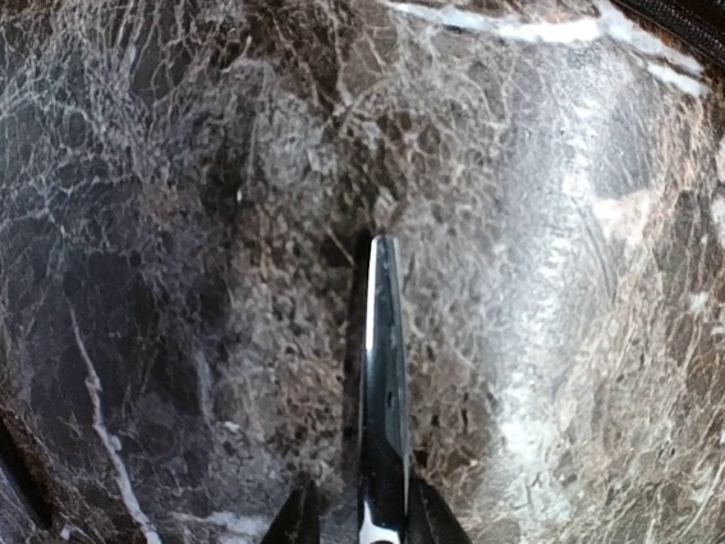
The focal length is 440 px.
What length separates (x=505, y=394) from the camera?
0.087 m

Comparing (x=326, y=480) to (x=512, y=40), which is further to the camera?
(x=326, y=480)

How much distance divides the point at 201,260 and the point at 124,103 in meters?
0.038

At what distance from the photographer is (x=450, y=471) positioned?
0.301ft

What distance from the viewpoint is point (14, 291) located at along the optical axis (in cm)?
8.9

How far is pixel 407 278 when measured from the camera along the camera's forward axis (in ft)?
0.273

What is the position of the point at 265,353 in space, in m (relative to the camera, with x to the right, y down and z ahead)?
(-0.020, 0.017, 0.088)

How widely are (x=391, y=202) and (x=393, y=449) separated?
0.155 feet

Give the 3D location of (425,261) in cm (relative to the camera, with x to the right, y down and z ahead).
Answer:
(1.2, -0.2, 8.3)

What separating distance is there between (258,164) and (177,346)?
0.043m

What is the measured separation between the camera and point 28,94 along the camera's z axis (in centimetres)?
7.9

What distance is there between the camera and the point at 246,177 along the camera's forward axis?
0.266 ft

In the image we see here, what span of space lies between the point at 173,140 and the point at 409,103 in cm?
4.7

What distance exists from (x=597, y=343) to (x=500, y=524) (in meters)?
0.052

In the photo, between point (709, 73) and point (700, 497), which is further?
point (700, 497)

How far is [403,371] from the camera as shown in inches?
3.14

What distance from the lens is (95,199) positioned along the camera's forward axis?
83mm

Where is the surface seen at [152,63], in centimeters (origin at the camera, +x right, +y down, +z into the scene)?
(-4.3, -4.3, 7.7)

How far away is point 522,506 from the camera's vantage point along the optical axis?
0.306ft

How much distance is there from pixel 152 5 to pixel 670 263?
0.408 ft
